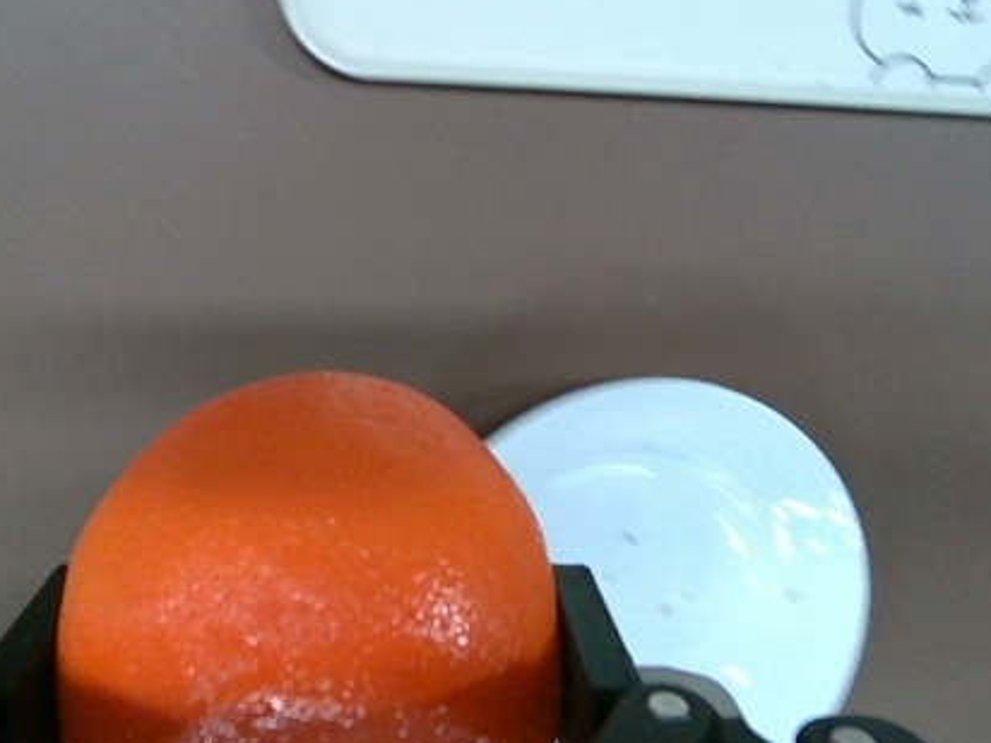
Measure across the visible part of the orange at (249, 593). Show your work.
Physical span ≈ 6.4 cm
Endpoints: (66, 593), (552, 593)
Apparent span = 552 - 66 = 486 px
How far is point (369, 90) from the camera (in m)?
0.368
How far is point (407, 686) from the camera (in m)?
0.108
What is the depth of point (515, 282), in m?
0.392
